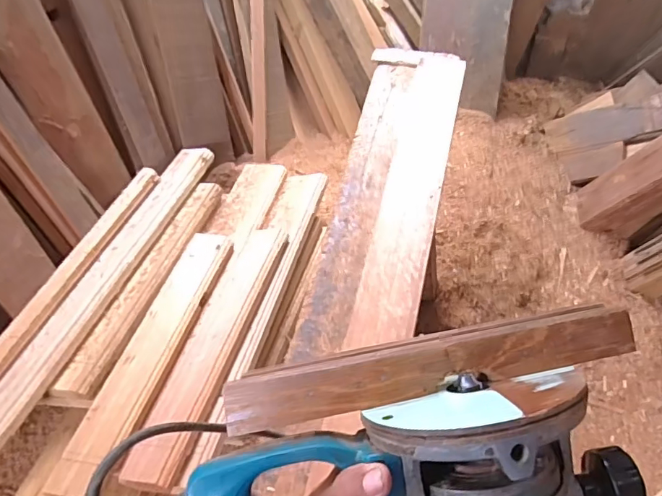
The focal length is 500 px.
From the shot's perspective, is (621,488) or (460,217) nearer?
(621,488)

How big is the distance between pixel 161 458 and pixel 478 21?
139.5 centimetres

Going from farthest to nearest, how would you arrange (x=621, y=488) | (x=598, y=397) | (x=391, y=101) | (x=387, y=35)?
(x=387, y=35) → (x=598, y=397) → (x=391, y=101) → (x=621, y=488)

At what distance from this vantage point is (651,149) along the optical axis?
1233 mm

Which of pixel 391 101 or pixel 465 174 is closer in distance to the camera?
pixel 391 101

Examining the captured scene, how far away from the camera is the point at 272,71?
1.400 metres

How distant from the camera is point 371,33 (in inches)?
59.65

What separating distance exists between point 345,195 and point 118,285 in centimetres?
45.4

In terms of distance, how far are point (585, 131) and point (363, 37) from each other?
0.742m

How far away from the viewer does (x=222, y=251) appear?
1038 mm

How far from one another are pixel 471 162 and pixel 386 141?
61.9 cm

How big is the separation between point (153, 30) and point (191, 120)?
20.3cm

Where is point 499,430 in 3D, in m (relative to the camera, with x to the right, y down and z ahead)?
(0.094, 0.103, 0.270)

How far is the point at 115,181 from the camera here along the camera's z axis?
44.85 inches

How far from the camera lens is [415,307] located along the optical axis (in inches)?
31.52

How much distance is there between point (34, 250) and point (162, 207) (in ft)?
0.764

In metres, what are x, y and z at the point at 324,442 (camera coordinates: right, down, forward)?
(-0.003, 0.131, 0.337)

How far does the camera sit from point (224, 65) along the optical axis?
124.9 cm

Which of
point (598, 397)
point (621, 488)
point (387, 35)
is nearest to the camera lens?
point (621, 488)

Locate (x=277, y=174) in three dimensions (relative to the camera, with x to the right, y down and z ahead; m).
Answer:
(-0.121, -0.174, 1.202)

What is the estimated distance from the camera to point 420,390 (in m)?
0.346

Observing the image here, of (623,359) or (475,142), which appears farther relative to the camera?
(475,142)

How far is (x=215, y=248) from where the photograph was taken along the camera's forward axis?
104.0cm
